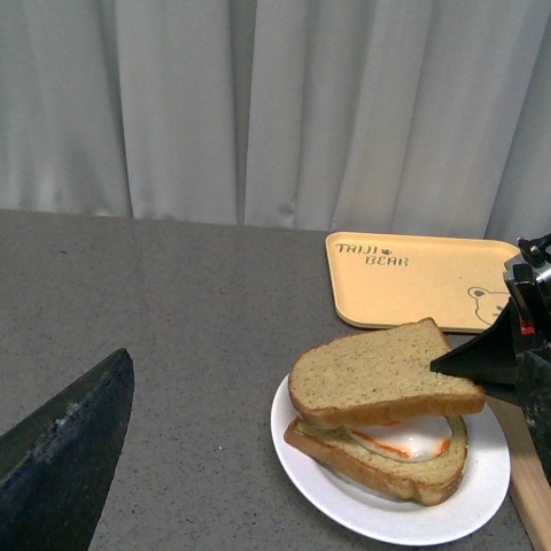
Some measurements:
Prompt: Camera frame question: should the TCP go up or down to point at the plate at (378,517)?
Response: Camera frame says down.

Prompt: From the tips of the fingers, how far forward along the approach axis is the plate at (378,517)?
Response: 119mm in the pointing direction.

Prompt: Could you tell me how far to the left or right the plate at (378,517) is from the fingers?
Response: About 61mm right, I think.

